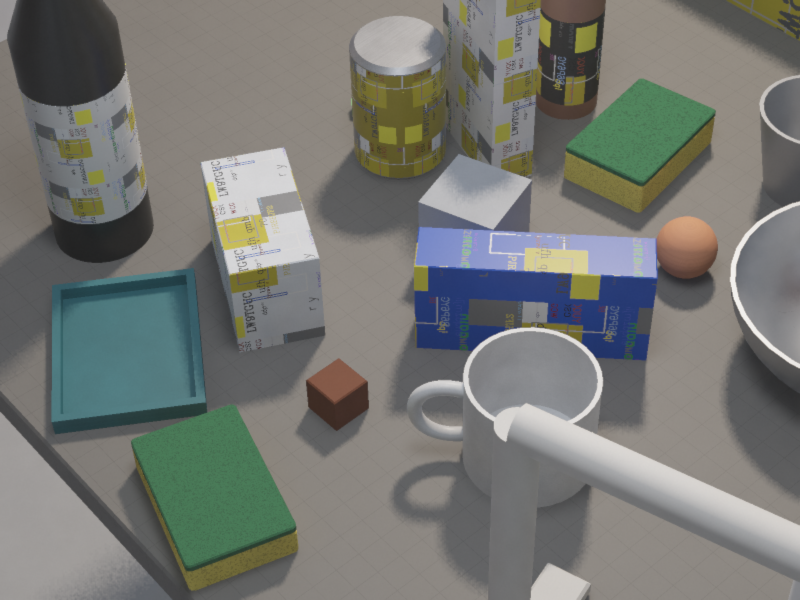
How much distance lies between the sponge at (214, 497) and the mug at (511, 382), point to point?
[1] 40 cm [2] 11 cm [3] 21 cm [4] 74 cm
Answer: 3
Could you estimate how far point (527, 447) is from the camera?
[1] 74 cm [2] 21 cm [3] 39 cm
Answer: 1
Camera-to-box at (534, 288) range?
[1] 106 cm [2] 73 cm [3] 153 cm
Answer: 1
What's the depth of the sponge at (214, 497) in this frame?
[1] 47 cm [2] 23 cm [3] 99 cm
Answer: 3
Report the point-to-point distance between point (54, 291) and the box at (534, 288).
[1] 35 cm [2] 24 cm
Answer: 1
how far away is point (35, 40) from the camera in this shot
[1] 104 cm [2] 207 cm [3] 53 cm [4] 27 cm
Answer: 1
